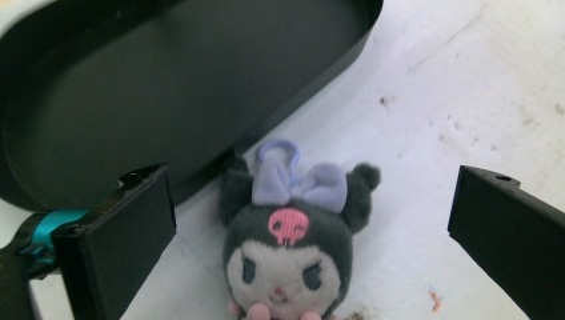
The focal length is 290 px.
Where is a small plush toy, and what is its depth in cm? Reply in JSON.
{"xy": [293, 216], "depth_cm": 13.6}
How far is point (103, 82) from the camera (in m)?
0.201
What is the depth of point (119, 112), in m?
0.194
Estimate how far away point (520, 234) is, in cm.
6.8
